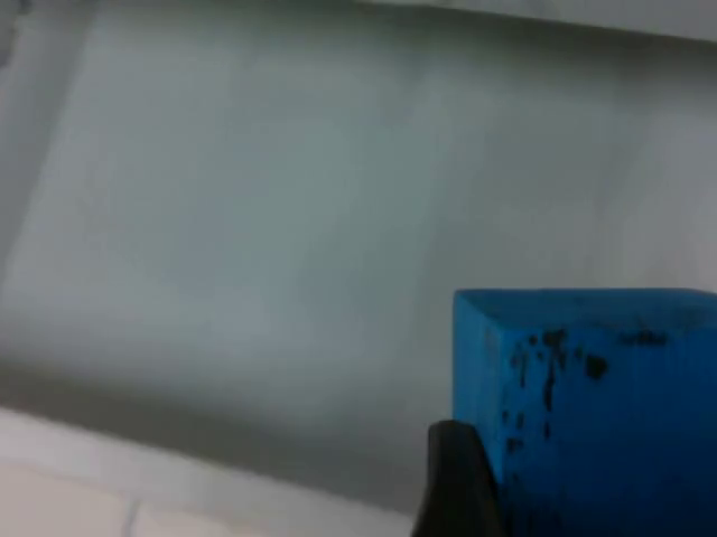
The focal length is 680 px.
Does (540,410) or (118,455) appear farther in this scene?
(118,455)

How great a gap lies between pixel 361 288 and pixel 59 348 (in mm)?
118

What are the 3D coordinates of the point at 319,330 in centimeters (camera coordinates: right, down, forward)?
(-1.4, 1.6, 26.0)

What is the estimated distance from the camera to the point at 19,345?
0.266 meters

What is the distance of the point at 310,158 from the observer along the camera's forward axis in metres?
0.277

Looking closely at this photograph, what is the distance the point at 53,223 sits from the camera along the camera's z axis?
10.99 inches

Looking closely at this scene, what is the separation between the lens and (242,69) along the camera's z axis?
0.288m

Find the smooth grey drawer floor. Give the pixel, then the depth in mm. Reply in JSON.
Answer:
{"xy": [281, 224], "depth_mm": 274}

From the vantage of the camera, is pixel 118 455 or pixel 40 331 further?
pixel 40 331

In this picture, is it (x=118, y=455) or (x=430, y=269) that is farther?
(x=430, y=269)

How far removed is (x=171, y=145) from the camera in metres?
0.285

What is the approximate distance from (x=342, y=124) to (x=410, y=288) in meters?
0.074

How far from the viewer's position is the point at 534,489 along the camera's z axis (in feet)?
0.327

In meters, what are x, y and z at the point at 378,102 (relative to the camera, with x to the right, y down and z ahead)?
(0.008, -0.075, 0.276)

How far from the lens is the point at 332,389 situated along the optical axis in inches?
9.89

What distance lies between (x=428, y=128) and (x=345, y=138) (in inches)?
1.32

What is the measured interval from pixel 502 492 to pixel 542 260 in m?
0.163

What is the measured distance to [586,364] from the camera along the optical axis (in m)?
0.100
